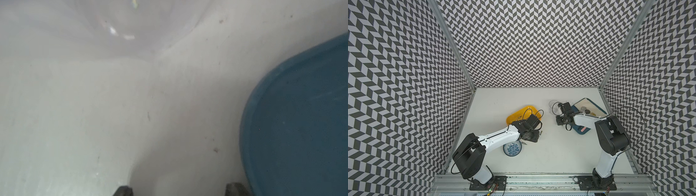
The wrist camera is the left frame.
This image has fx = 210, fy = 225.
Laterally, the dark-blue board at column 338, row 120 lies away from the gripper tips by 8 centimetres right.
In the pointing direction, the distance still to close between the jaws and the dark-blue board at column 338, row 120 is 2 centimetres.
